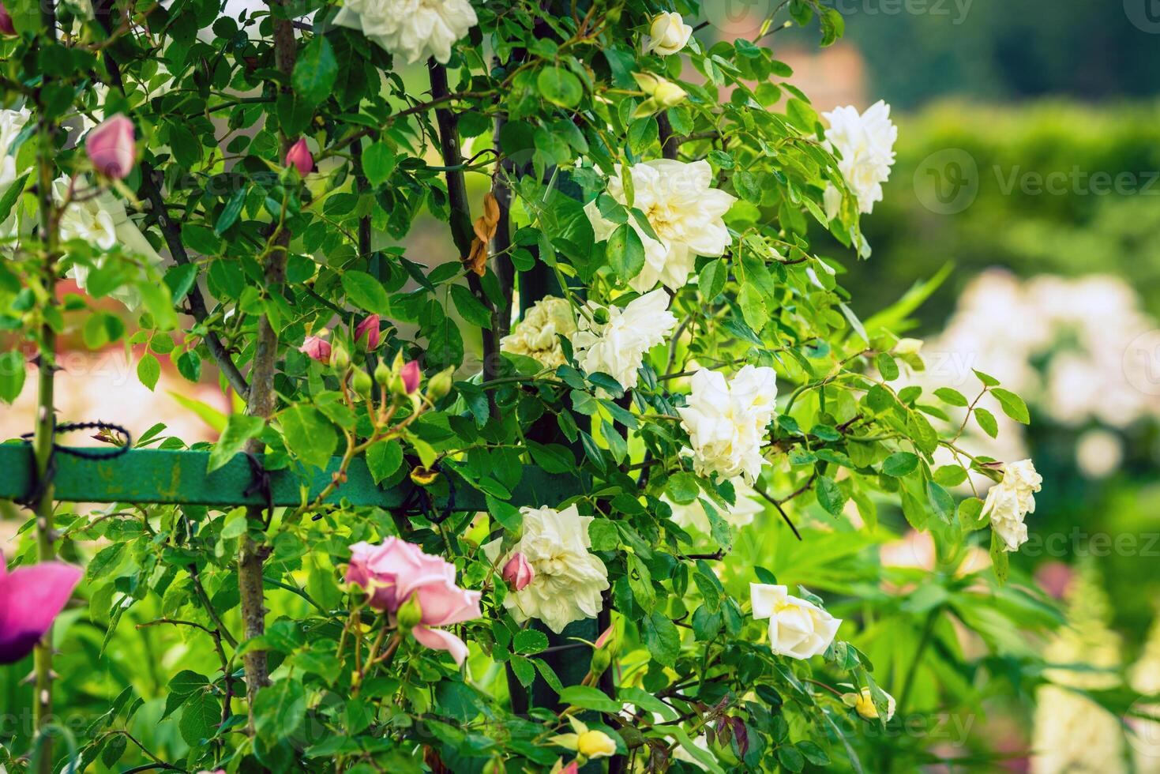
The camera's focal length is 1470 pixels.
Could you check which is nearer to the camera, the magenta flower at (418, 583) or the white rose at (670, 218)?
magenta flower
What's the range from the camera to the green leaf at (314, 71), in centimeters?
82.8
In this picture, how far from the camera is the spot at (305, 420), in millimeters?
817
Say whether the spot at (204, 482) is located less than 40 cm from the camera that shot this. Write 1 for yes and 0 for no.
0
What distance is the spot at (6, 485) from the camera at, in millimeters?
817
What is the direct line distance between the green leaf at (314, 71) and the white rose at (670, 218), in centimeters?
24.8
